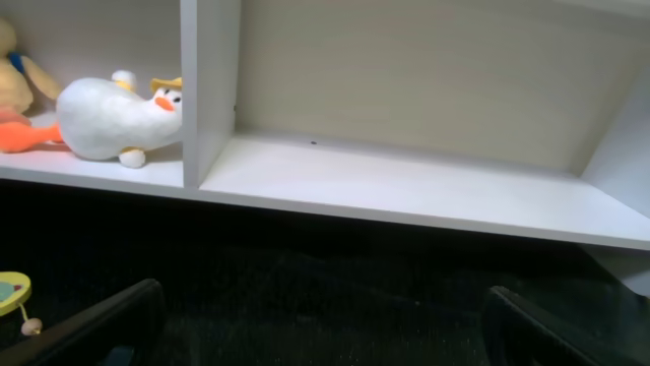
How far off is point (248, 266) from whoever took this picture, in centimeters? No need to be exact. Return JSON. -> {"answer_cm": 36}
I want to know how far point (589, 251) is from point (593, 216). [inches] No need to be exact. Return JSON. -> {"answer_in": 4}
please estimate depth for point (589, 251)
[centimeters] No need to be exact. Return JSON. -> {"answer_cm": 48}
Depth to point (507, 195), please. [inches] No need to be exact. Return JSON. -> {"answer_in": 17}
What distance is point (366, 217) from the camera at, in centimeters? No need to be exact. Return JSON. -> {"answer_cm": 34}
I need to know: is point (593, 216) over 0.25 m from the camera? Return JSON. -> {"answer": true}
